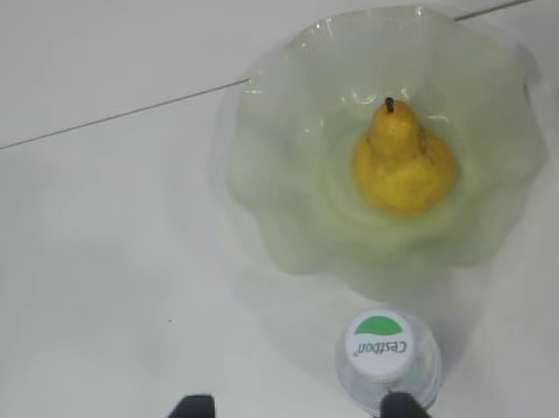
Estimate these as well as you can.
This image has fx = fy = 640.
**Question:** For a two-finger grasp, how wide is the bottle cap @ (378, 338) in inches? Tell me briefly.
**Answer:** Around 1.3in, I'd say.

